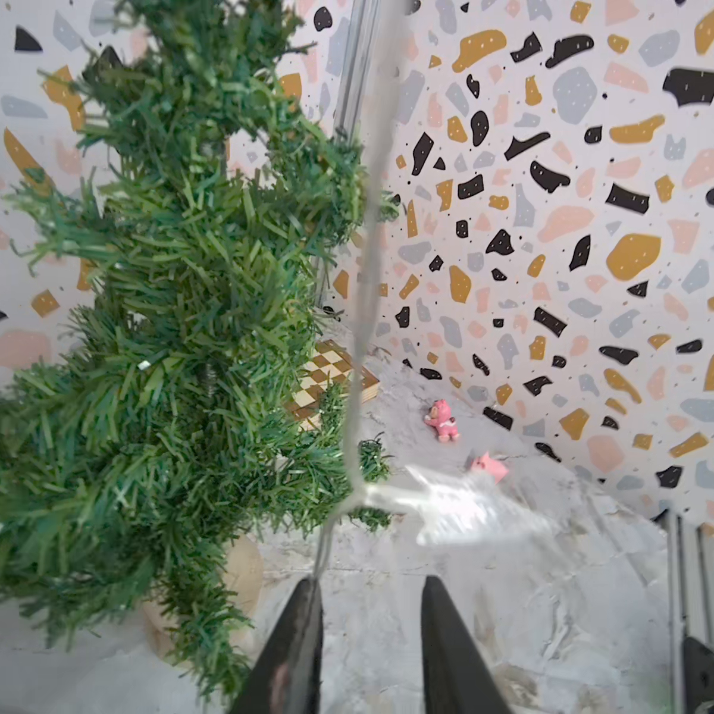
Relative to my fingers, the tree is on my left.
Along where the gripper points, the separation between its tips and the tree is 8.6 centimetres.
